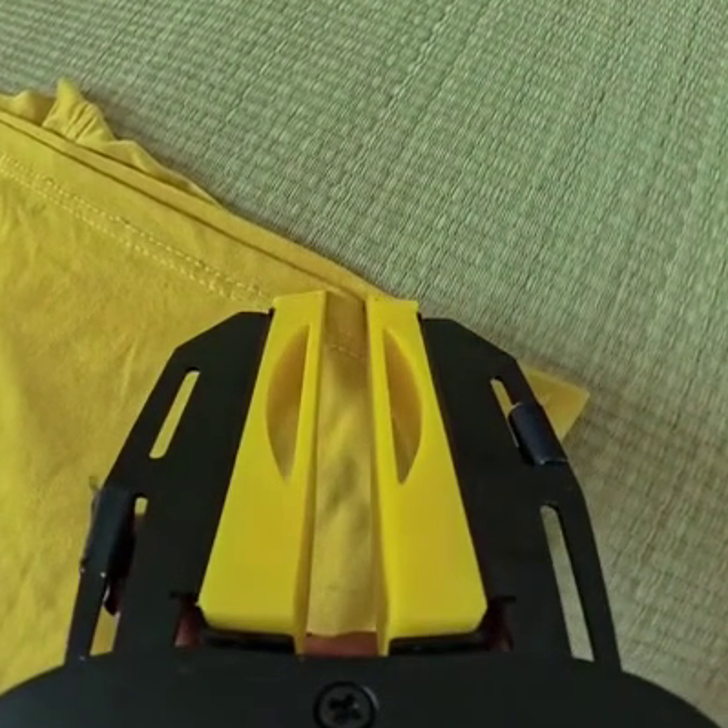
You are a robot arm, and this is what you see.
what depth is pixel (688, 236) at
around 20.5 cm
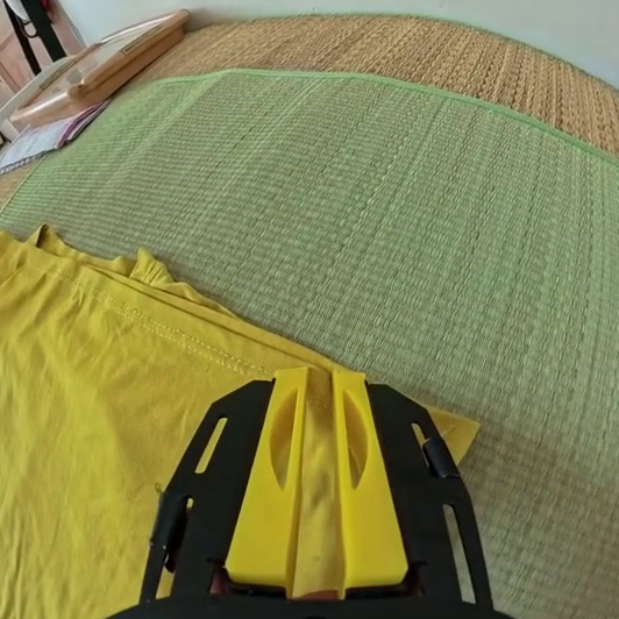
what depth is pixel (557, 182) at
around 25.2 cm
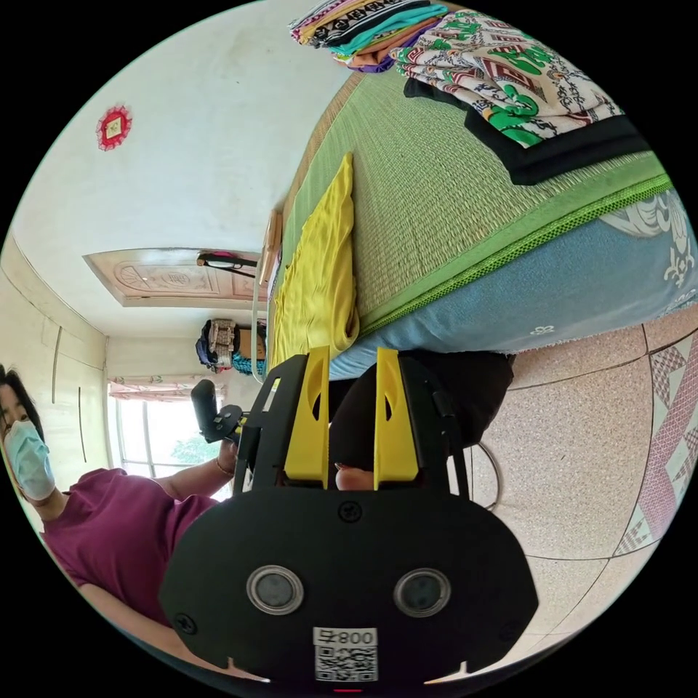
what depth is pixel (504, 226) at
around 8.9 cm
